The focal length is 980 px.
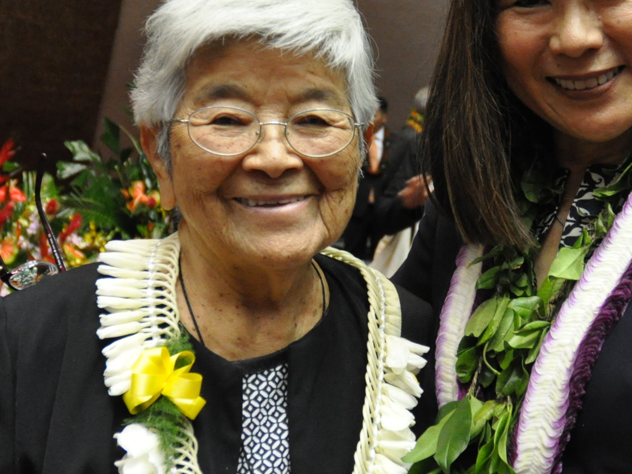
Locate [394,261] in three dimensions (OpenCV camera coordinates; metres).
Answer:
(0.48, 0.15, 5.99)

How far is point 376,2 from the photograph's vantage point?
9354 millimetres

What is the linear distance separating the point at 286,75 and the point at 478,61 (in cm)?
27

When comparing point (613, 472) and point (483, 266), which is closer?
point (613, 472)

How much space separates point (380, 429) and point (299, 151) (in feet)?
1.25

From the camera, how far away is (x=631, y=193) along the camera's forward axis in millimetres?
1175

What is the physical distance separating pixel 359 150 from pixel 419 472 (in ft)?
1.41

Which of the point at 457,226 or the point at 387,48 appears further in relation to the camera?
the point at 387,48

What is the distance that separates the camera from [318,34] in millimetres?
1223

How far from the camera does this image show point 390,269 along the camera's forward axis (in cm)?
593

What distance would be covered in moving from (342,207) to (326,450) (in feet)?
1.05

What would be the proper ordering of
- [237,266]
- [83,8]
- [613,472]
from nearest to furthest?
[613,472], [237,266], [83,8]

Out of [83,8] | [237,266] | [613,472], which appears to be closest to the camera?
[613,472]

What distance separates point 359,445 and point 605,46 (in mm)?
595

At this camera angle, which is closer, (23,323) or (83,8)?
(23,323)

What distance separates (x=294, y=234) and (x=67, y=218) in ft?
12.3

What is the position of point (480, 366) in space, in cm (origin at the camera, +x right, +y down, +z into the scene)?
(21, 17, 125)

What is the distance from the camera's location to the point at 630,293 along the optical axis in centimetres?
110

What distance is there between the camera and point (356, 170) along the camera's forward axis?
131 centimetres

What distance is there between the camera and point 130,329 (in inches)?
49.1

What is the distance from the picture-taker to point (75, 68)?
900 centimetres

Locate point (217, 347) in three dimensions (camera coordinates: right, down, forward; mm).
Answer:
(-130, 147, 1318)

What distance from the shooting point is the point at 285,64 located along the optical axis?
1.22 meters
